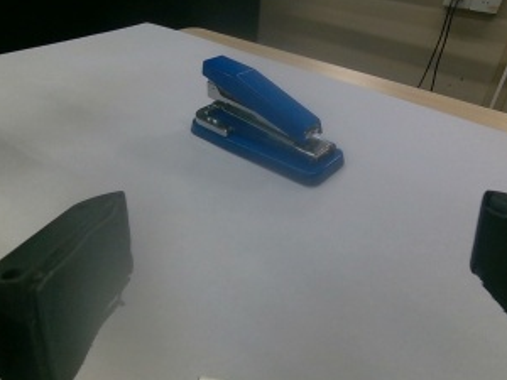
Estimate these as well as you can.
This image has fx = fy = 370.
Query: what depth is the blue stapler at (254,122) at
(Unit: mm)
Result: The camera is 295mm from the blue stapler at (254,122).
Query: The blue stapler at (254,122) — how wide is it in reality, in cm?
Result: The blue stapler at (254,122): about 5.7cm.
